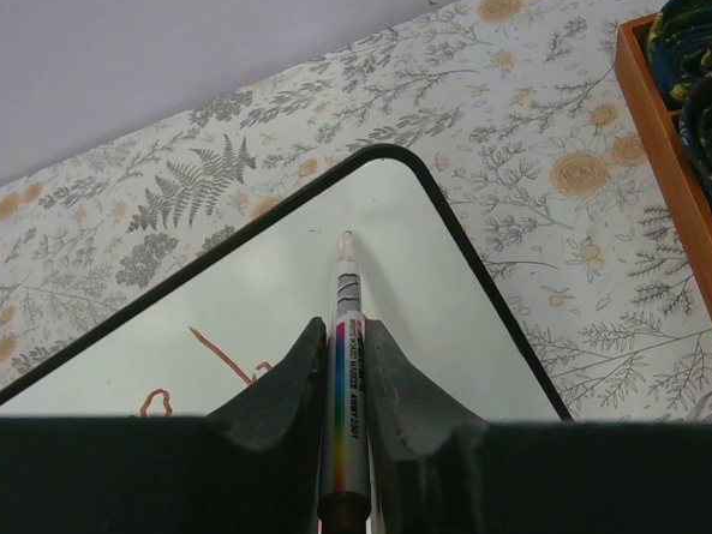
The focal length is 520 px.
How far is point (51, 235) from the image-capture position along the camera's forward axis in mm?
580

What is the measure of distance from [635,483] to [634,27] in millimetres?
423

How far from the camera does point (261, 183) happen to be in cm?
50.0

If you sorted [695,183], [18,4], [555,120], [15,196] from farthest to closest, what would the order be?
1. [15,196]
2. [18,4]
3. [555,120]
4. [695,183]

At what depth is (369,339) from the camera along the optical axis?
0.423ft

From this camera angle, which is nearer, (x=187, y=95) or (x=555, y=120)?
(x=555, y=120)

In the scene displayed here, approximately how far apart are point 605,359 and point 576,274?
0.062 meters

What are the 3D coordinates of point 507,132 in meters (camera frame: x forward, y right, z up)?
(0.427, 0.124, 0.110)

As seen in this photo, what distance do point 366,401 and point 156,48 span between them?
52.4 centimetres

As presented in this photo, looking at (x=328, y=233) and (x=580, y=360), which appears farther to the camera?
(x=580, y=360)

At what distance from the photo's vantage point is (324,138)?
0.496 meters

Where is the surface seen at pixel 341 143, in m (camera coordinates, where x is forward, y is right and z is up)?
(0.485, -0.014, 0.115)

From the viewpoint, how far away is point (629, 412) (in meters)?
0.314

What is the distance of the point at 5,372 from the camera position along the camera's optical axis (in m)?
0.516

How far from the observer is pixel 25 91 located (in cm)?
54.7

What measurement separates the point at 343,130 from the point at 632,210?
257mm

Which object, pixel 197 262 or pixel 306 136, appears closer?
pixel 197 262

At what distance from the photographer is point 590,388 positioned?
328mm

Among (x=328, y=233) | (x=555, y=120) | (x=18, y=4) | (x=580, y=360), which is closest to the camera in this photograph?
(x=328, y=233)

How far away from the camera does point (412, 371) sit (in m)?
0.103

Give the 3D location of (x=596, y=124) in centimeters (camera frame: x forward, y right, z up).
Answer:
(40.2, 18.6, 11.1)

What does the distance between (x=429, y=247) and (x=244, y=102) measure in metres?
0.408

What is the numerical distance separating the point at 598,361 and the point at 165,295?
0.266 meters
